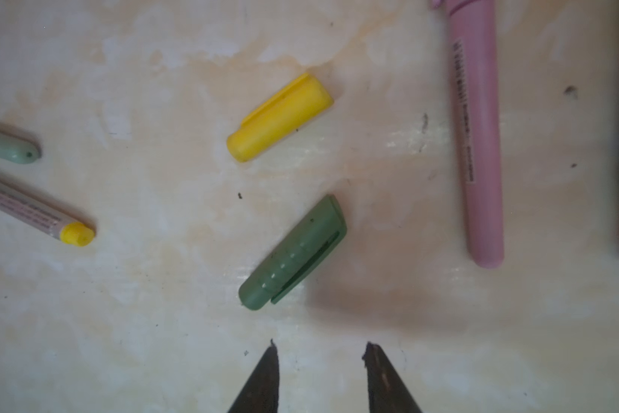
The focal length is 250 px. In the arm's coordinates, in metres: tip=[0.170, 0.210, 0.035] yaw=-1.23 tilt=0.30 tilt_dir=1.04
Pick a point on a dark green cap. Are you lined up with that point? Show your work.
Dark green cap: pixel (293, 254)
Spot straight below the gripper: (329, 318)
Offset right in the image: about -0.013 m
Offset up in the image: about 0.032 m
Image right, in the arm's axes = (cos(yaw), sin(yaw)) = (cos(-1.23), sin(-1.23)) = (0.334, -0.942)
Image up, in the arm's axes = (-sin(yaw), cos(yaw)) = (0.942, 0.334)
Move = offset right * image right + offset up * image up = -0.013 * (0.334, -0.942) + 0.032 * (0.942, 0.334) = (0.026, 0.023) m
New position = tip + move = (0.170, 0.210) + (0.026, 0.023) = (0.196, 0.233) m
Distance to move = sqrt(0.026^2 + 0.023^2) = 0.035 m
Lined up (within 0.02 m)? 0.035 >= 0.02, so no
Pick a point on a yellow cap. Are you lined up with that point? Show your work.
Yellow cap: pixel (280, 117)
Spot straight below the gripper: (329, 318)
Offset right in the image: about -0.017 m
Offset up in the image: about 0.081 m
Image right, in the arm's axes = (cos(yaw), sin(yaw)) = (cos(-1.23), sin(-1.23)) = (0.334, -0.942)
Image up, in the arm's axes = (-sin(yaw), cos(yaw)) = (0.942, 0.334)
Move = offset right * image right + offset up * image up = -0.017 * (0.334, -0.942) + 0.081 * (0.942, 0.334) = (0.071, 0.043) m
New position = tip + move = (0.170, 0.210) + (0.071, 0.043) = (0.241, 0.253) m
Distance to move = sqrt(0.071^2 + 0.043^2) = 0.083 m
Lined up (within 0.02 m)? 0.083 >= 0.02, so no
